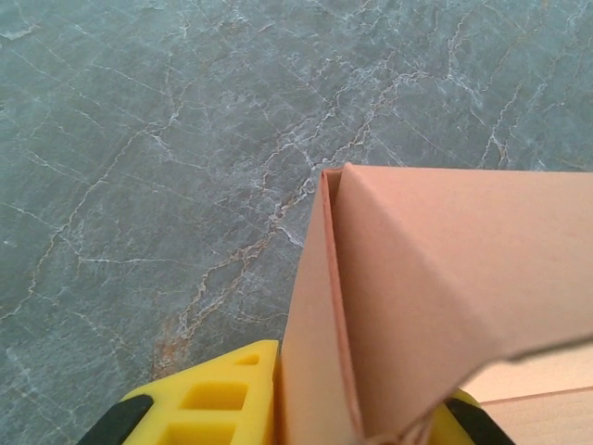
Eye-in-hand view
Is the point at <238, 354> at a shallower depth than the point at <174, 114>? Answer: yes
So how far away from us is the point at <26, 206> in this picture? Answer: 12.4 cm
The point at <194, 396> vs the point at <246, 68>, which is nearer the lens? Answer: the point at <194, 396>
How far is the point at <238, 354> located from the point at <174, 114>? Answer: 11.0 cm
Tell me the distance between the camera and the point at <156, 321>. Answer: 12.3 cm
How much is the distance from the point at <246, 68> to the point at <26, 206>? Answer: 10.8 cm
